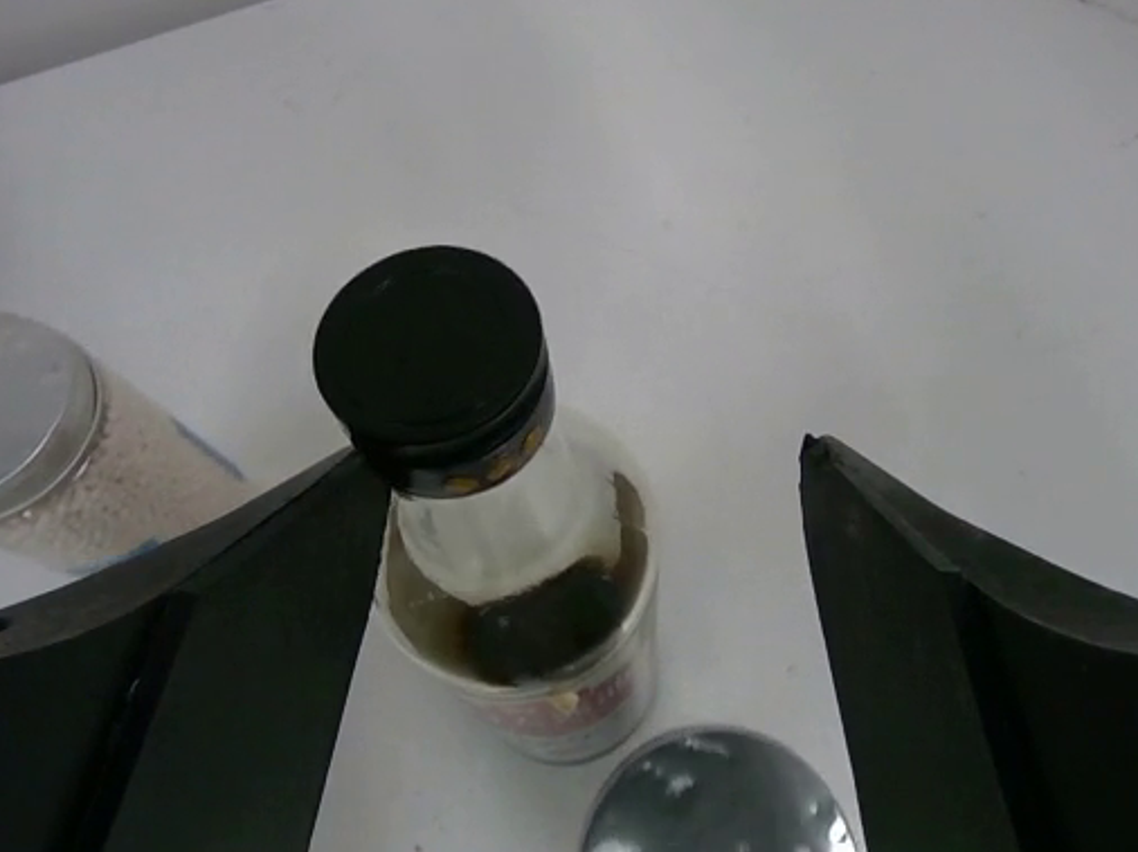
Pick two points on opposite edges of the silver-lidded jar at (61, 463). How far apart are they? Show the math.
Physical size ≈ 6.0 cm
Opposite edges: (27, 556), (98, 365)
Size in pixels = √((98 - 27)² + (556 - 365)²) = 204 px
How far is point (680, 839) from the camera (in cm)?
17.4
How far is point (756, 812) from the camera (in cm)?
17.5
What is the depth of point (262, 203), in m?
0.449
